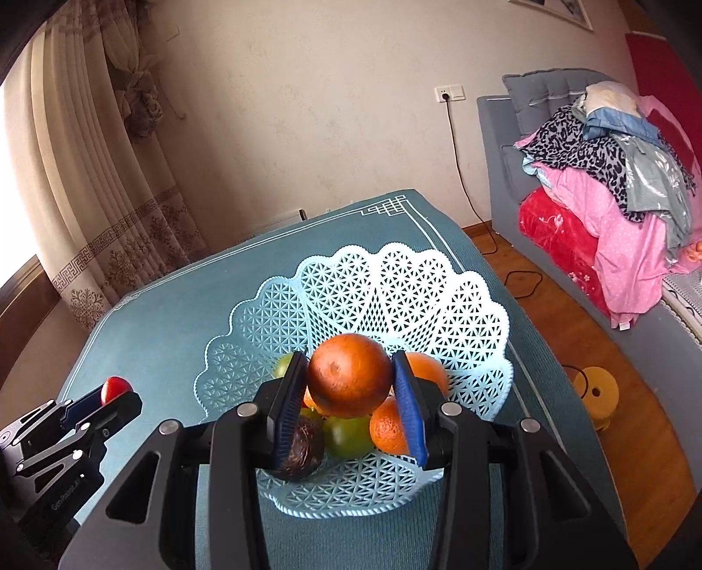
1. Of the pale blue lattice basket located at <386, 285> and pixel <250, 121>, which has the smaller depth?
pale blue lattice basket located at <386, 285>
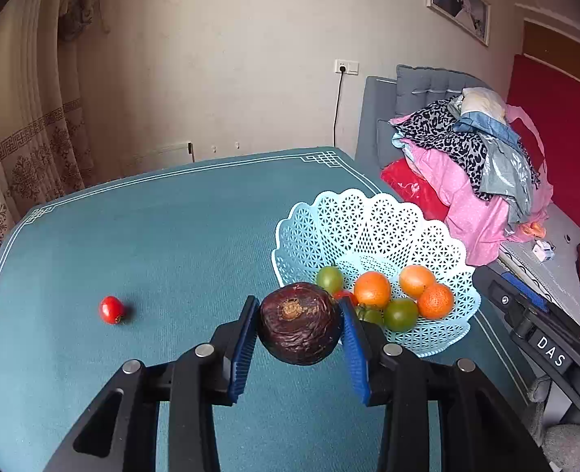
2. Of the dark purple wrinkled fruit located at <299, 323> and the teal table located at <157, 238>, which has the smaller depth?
dark purple wrinkled fruit
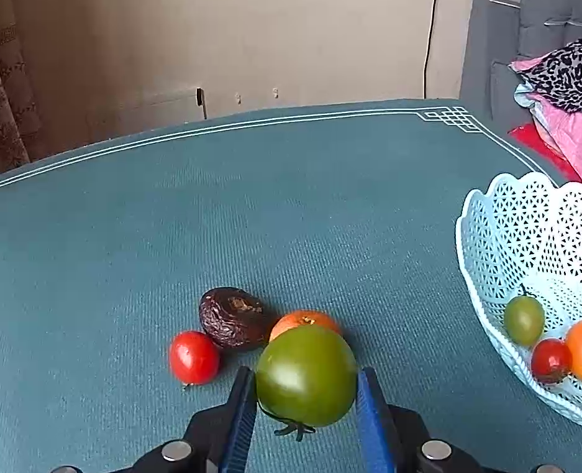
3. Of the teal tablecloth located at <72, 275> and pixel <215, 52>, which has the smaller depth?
teal tablecloth located at <72, 275>
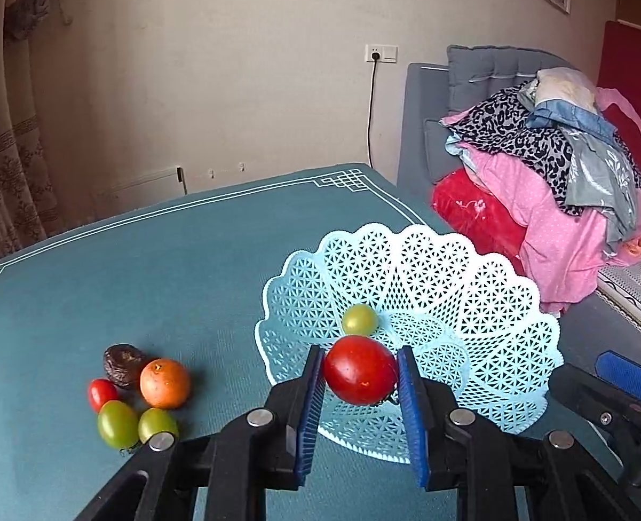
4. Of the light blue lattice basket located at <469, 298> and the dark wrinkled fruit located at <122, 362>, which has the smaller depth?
dark wrinkled fruit
